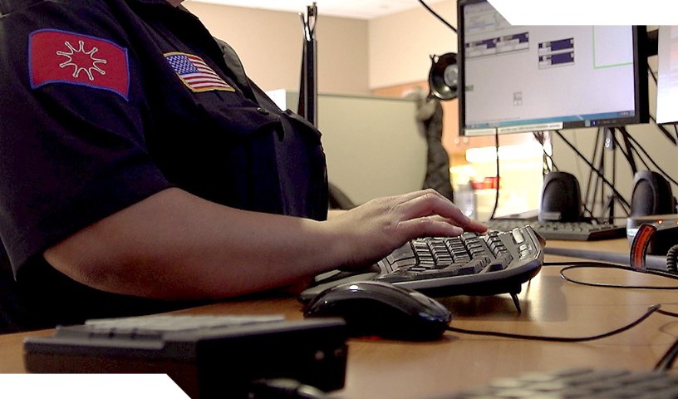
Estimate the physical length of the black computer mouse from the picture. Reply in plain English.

About 0.12 m.

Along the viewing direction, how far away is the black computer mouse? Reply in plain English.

The camera is 1.01 m from the black computer mouse.

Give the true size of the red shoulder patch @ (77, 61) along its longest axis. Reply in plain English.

About 0.10 m, I think.

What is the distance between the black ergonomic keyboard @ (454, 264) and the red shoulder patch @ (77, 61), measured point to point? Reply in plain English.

About 0.43 m.

